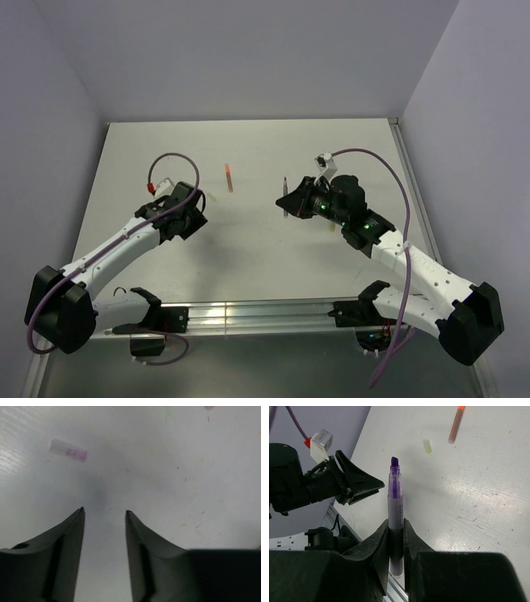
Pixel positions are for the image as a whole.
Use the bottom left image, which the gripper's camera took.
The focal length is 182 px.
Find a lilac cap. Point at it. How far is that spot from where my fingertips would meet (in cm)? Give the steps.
Where the fingertips would meet: pixel (105, 513), depth ≈ 14.9 cm
Lilac cap: pixel (68, 450), depth ≈ 20.1 cm
Forward = object depth - fingertip depth = 20.1 - 14.9 = 5.2 cm
Right of the fingertips ≈ -4.3 cm
Down from the fingertips ≈ -6.3 cm
Total distance = √(forward² + right² + down²) = √(5.2² + (-4.3)² + (-6.3)²) = 9.2 cm
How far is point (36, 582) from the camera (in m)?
0.06
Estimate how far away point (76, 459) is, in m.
0.21
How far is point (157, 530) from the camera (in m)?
0.29
